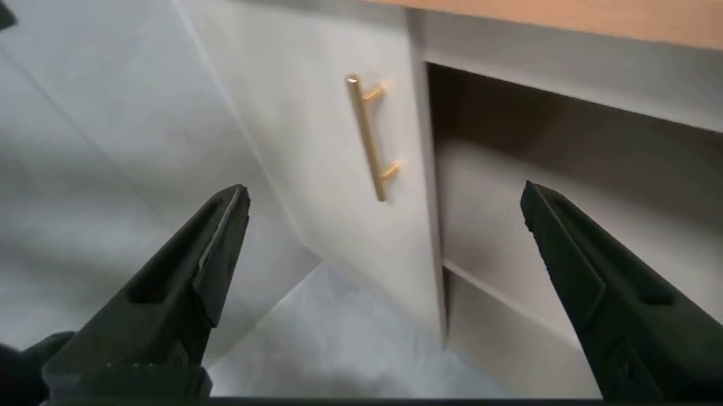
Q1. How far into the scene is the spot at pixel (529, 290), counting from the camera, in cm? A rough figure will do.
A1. 48 centimeters

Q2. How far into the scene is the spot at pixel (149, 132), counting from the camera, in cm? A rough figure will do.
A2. 59 centimeters

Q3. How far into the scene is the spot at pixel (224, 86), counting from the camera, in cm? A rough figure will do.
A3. 63 centimeters

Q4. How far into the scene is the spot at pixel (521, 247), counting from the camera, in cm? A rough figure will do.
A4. 52 centimeters

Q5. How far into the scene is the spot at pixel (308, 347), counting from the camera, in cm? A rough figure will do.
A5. 92 centimeters

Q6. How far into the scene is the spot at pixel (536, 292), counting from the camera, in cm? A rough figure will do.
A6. 48 centimeters

